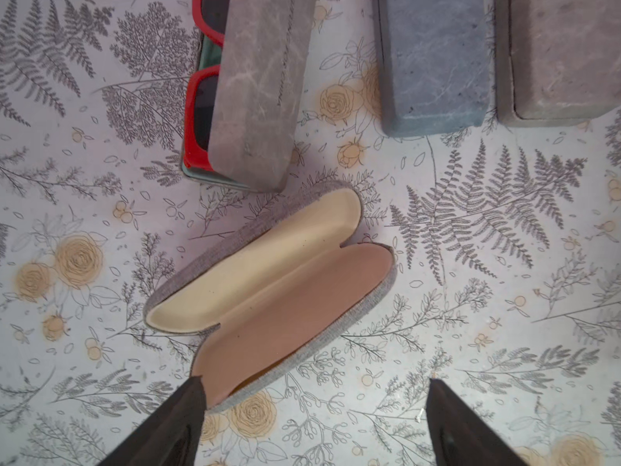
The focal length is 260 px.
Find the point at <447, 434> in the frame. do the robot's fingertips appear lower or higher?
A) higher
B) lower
A

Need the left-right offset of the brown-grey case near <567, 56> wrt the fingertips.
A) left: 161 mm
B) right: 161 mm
B

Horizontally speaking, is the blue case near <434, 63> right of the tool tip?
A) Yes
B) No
A

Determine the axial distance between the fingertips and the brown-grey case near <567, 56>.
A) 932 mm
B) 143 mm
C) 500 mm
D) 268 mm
B

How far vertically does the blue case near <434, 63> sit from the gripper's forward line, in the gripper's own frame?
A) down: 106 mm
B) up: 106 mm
B

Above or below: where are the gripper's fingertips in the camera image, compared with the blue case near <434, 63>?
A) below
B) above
A

